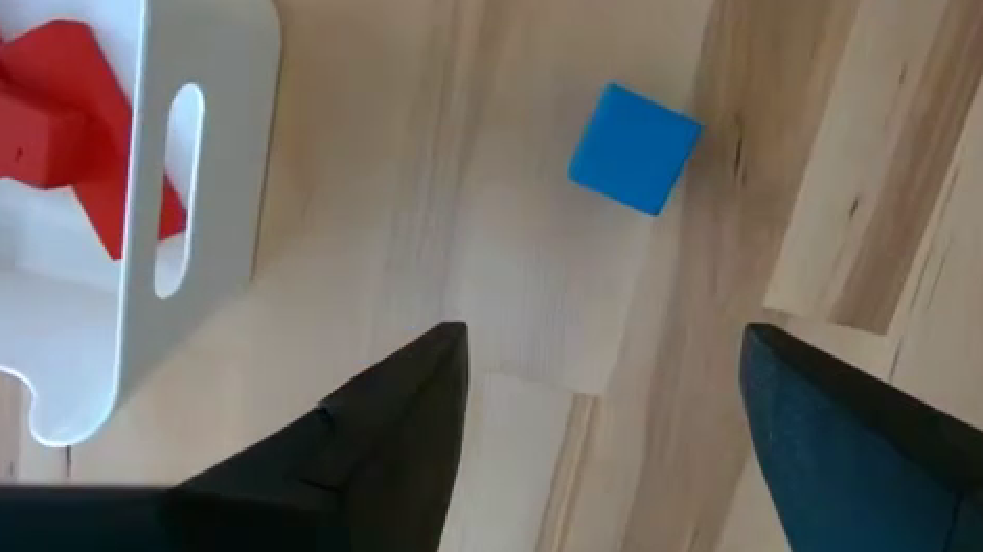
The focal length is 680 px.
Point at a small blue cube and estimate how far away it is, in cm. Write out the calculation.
Location: (641, 139)
Edge pixels: (585, 128), (680, 172)
Size in the image = √((680 − 585)² + (172 − 128)²) = 105 px
Real size ≈ 3.0 cm
Depth = focal length × real size ÷ size in the image = 680 × 3.0 ÷ 105 = 19.4 cm
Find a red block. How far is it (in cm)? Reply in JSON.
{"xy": [55, 63], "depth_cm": 21.5}
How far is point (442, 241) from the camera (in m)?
0.239
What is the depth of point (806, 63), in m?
0.216
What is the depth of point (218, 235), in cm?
20.9
